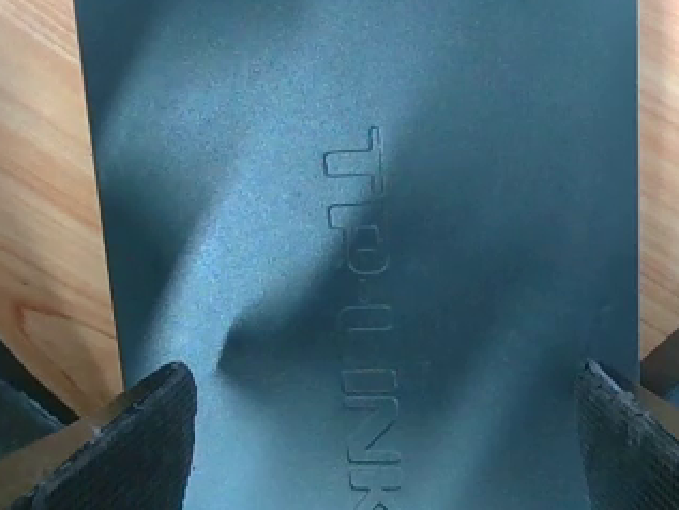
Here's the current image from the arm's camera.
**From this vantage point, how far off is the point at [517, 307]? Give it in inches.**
5.8in

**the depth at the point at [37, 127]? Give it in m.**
0.186m

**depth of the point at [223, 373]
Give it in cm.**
16.1cm

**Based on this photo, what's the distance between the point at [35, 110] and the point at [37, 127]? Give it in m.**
0.004m

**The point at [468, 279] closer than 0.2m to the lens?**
yep

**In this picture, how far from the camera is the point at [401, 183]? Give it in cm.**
14.8cm

